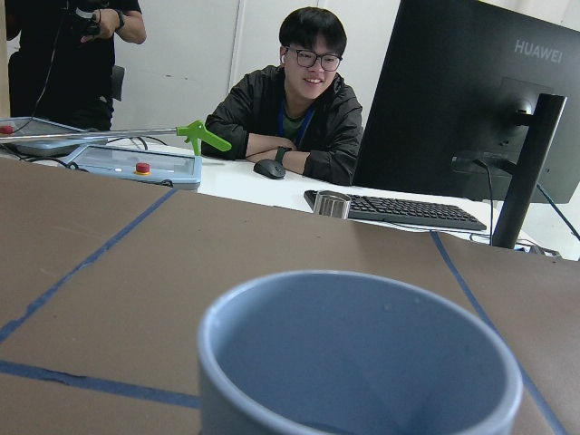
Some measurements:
**Depth estimate for the spot at pixel 347,236, please. (in centimeters) Number only.**
58.5

**What's the distance from my viewpoint to the spot at pixel 172,319? (in centimeters) Number only.**
34.3

**What depth does the camera see the spot at pixel 237,18 at? (in centimeters) Number only.**
233.1

